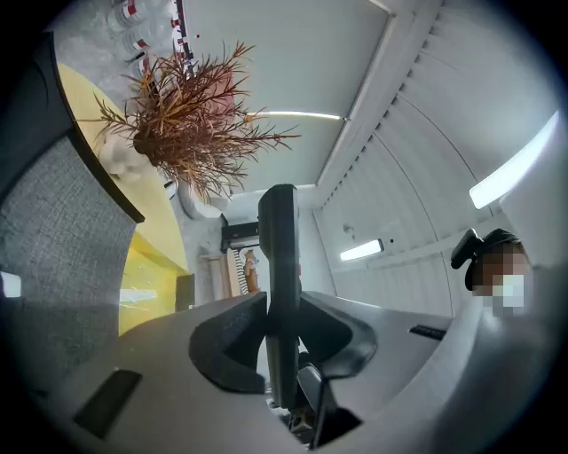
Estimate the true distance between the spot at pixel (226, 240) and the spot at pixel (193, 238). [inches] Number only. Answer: 52.9
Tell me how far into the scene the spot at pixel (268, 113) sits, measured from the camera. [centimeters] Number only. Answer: 150.5
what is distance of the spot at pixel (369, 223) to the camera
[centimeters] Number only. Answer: 221.8
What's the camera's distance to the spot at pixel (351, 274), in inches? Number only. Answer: 112.9
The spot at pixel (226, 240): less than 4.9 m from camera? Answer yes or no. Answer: Yes
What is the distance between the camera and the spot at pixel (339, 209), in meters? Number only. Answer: 3.155
